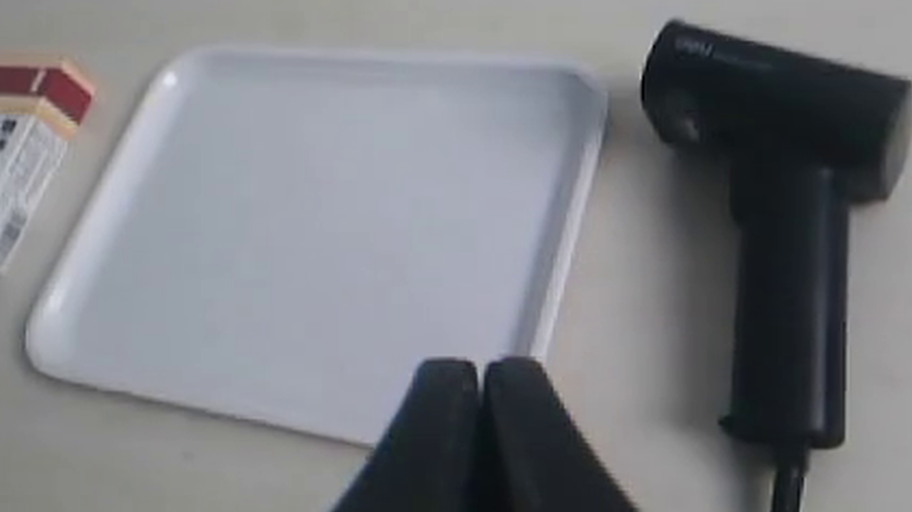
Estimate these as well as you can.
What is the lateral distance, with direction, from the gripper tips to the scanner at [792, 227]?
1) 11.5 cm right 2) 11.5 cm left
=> 1)
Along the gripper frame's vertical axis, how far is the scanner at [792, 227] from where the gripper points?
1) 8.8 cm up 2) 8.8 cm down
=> 2)
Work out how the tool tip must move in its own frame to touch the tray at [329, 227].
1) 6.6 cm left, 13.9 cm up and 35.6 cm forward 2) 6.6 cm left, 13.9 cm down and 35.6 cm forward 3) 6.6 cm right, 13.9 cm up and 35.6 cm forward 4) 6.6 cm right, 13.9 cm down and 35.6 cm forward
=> 2)
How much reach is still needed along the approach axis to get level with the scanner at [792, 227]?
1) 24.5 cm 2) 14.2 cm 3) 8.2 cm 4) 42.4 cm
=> 1)
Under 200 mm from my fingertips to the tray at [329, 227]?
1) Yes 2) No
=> 2)
